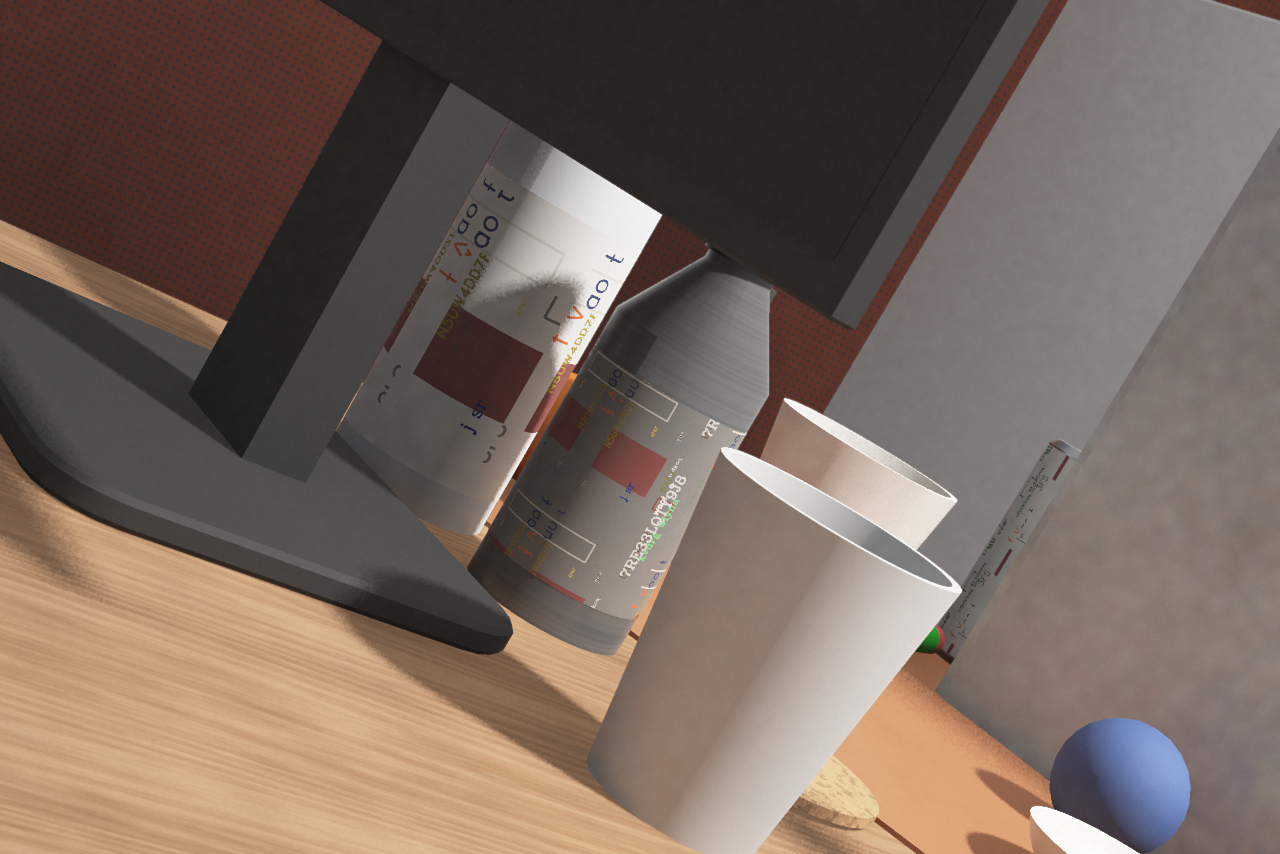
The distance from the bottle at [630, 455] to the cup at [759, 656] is 15.7 cm.
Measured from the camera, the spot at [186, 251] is 360.4 cm away.
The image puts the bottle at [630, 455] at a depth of 69.7 cm.
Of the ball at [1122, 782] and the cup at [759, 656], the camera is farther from the ball.
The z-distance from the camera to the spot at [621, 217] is 75.3 cm.
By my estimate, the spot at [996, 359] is 221.1 cm from the camera.
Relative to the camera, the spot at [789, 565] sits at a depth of 54.8 cm.
